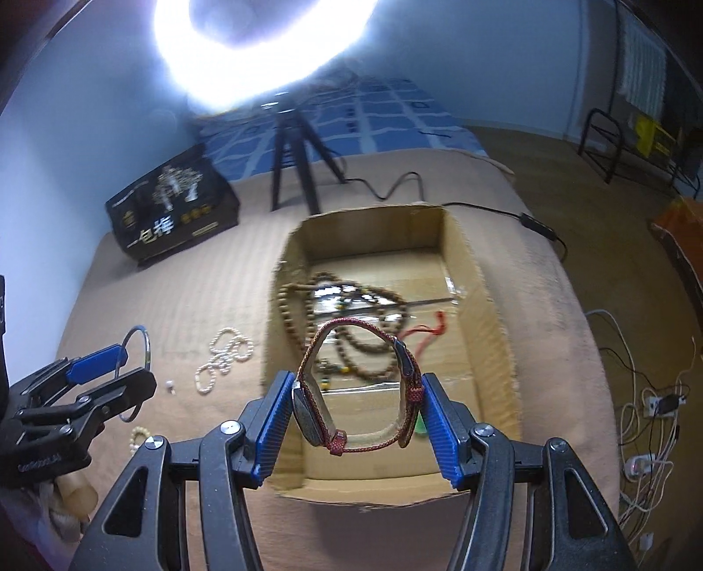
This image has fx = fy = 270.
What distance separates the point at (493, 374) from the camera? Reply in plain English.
The point at (493, 374) has a depth from the camera of 18.9 centimetres.
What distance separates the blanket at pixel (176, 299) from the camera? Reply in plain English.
The blanket at pixel (176, 299) has a depth from the camera of 33.8 centimetres.
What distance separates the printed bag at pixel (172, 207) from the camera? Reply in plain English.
The printed bag at pixel (172, 207) has a depth from the camera of 34.8 centimetres.
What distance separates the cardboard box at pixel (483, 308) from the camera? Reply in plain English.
The cardboard box at pixel (483, 308) has a depth from the camera of 20.8 centimetres.
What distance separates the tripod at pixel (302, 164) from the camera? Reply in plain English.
The tripod at pixel (302, 164) has a depth from the camera of 31.2 centimetres.
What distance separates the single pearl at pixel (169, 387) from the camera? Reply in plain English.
The single pearl at pixel (169, 387) has a depth from the camera of 26.0 centimetres.
